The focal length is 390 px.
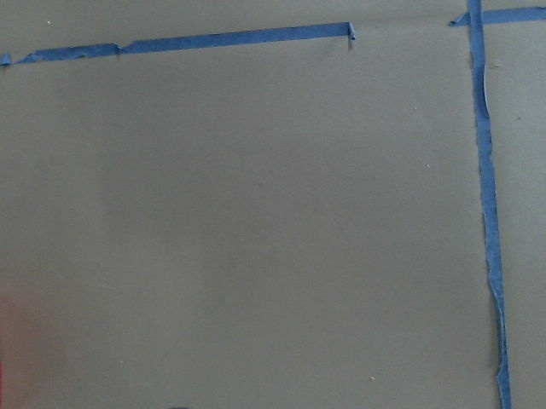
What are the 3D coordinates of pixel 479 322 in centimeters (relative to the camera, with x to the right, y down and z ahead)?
(14.7, 8.6, 28.2)

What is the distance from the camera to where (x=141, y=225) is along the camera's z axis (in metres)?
0.302

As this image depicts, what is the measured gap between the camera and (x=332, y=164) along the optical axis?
0.966ft

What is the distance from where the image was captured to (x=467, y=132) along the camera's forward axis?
28.9 centimetres

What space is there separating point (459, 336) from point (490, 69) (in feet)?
0.643

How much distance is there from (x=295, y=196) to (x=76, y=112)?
0.185m

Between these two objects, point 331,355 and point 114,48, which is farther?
point 114,48

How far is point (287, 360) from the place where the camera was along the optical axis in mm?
290

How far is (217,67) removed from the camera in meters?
0.304

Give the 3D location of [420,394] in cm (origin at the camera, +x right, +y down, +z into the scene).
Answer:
(10.5, 13.7, 28.2)

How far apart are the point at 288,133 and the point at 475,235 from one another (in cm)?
15.5

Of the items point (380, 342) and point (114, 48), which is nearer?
point (380, 342)

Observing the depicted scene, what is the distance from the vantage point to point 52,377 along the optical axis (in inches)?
11.83

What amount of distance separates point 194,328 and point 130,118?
169 mm

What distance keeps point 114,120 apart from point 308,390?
9.90 inches

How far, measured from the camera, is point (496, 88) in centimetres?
28.9

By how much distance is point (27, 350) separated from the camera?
0.993 ft

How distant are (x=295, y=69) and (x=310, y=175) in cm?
8.2

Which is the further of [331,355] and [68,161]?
[68,161]

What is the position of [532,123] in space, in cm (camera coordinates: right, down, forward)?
(18.8, -5.8, 28.6)

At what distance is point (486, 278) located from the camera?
0.283 m
